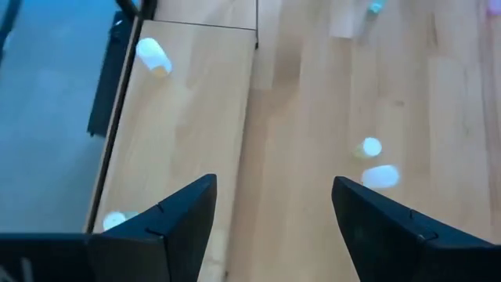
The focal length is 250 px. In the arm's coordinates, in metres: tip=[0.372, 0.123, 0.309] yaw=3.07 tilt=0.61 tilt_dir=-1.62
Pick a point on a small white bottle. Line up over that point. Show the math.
Small white bottle: at (150, 52)
Going straight down, the gripper lands at: (263, 205)
Offset right in the image ~ -0.159 m
Offset up in the image ~ 0.210 m
Image right, in the arm's axes = (cos(yaw), sin(yaw)) = (cos(3.07), sin(3.07)) = (-0.997, 0.072)
Image up, in the arm's axes = (-sin(yaw), cos(yaw)) = (-0.072, -0.997)
Move = offset right * image right + offset up * image up = -0.159 * (-0.997, 0.072) + 0.210 * (-0.072, -0.997) = (0.143, -0.221) m
Goal = tip + move = (0.372, 0.123) + (0.143, -0.221) = (0.515, -0.098) m
Distance to move = sqrt(0.143**2 + (-0.221)**2) = 0.263 m
Already lined up (within 0.02 m)? 0.263 >= 0.02, so no
